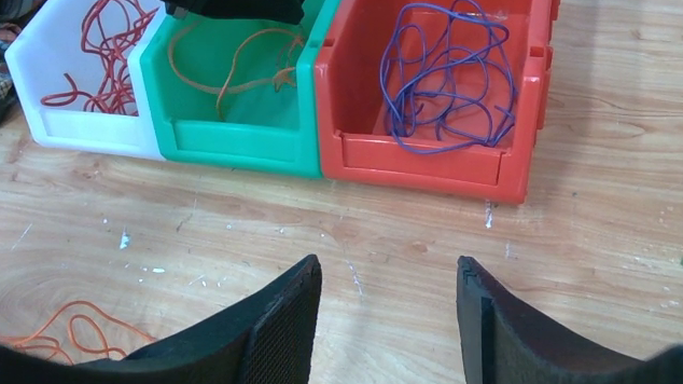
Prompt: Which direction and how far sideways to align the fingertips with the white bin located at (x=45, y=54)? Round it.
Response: left 26 centimeters

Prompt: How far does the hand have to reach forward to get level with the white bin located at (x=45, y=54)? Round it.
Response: 22 centimeters

